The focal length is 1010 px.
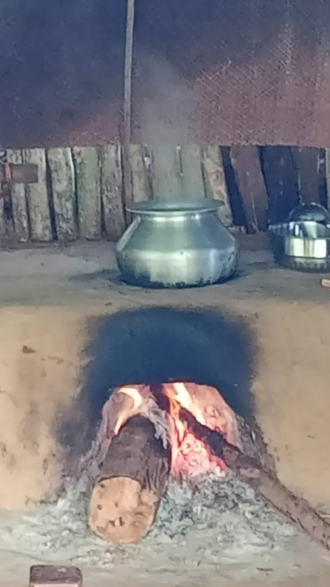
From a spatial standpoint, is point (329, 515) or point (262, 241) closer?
point (329, 515)

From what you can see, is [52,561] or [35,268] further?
[35,268]

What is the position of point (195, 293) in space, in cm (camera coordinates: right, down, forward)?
(9, 0, 303)

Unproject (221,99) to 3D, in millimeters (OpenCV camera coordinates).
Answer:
(197, -670, 3509)

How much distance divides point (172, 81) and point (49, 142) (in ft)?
1.58

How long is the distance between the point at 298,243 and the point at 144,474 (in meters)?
1.00

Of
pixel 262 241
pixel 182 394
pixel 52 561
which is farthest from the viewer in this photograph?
pixel 262 241

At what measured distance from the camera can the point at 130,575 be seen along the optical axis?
8.52 feet

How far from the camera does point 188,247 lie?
3055 mm

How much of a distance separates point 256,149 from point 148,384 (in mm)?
1251

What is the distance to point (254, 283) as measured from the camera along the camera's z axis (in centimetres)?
316

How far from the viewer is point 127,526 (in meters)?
2.76

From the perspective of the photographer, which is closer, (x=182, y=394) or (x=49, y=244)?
(x=182, y=394)

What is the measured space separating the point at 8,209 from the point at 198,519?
1602 mm

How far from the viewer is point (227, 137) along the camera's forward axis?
11.6 ft

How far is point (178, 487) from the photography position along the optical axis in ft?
9.85

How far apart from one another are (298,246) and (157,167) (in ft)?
2.57

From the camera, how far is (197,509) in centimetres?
291

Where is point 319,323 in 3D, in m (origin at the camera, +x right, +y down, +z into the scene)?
(0.44, 0.09, 2.87)

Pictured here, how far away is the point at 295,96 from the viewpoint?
3493 mm

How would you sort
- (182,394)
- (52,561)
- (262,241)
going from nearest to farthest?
(52,561) < (182,394) < (262,241)

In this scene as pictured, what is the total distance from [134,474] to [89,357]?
394 mm

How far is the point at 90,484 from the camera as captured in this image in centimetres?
294
